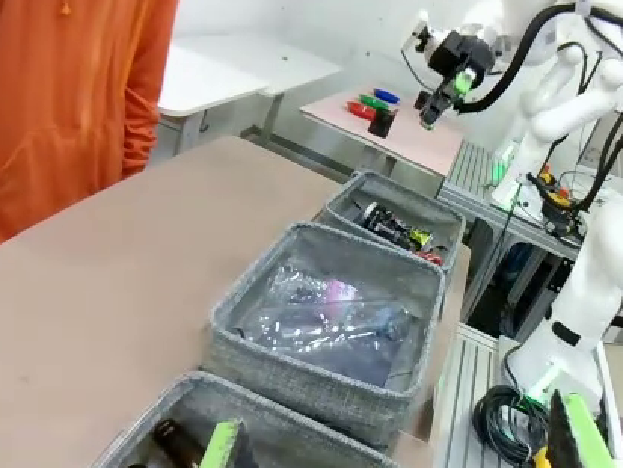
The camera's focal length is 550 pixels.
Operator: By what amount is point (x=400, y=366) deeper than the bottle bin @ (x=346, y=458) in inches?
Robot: 8.3 inches
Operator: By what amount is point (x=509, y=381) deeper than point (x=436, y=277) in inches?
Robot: 10.2 inches
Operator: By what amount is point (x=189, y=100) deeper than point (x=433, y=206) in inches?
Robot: 14.0 inches
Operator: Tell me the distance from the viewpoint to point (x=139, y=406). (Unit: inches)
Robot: 19.8 inches
